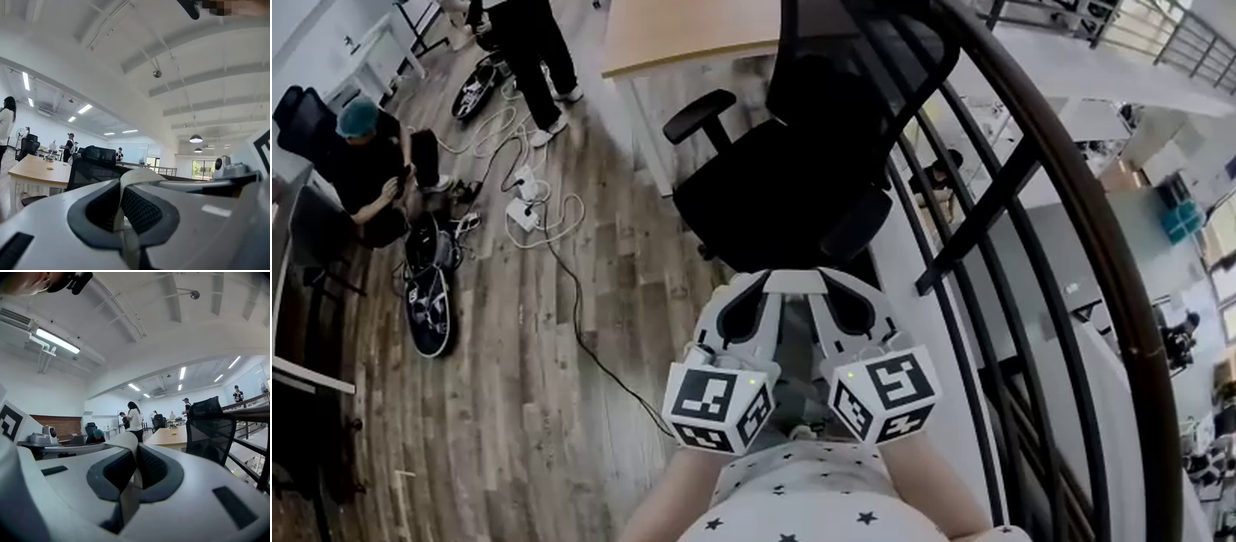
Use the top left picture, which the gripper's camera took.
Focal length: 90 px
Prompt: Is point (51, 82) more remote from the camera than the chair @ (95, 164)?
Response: yes

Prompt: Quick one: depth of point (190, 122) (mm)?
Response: ~5116 mm

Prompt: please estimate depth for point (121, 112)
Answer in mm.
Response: ~2483 mm

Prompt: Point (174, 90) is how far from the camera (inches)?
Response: ~131.3 in

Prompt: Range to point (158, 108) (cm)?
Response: ~452.4 cm

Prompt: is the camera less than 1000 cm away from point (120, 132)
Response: yes

